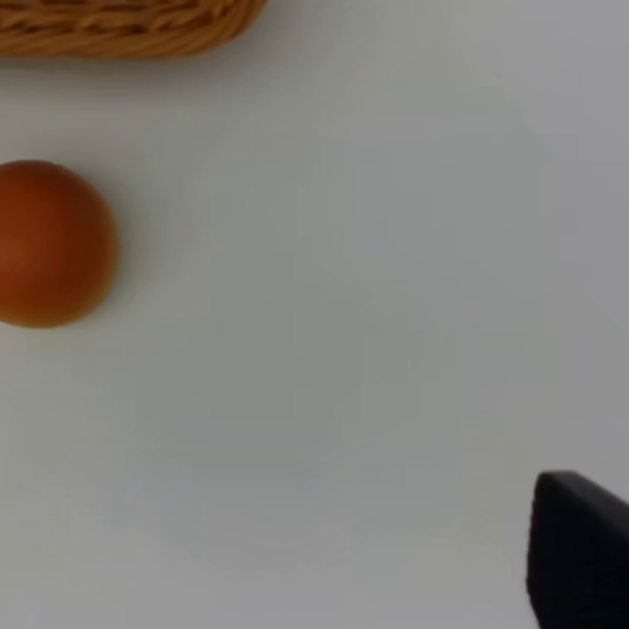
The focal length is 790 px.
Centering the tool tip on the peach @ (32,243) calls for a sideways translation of 0.069 m left.
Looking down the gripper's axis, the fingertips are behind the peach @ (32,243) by 0.183 m.
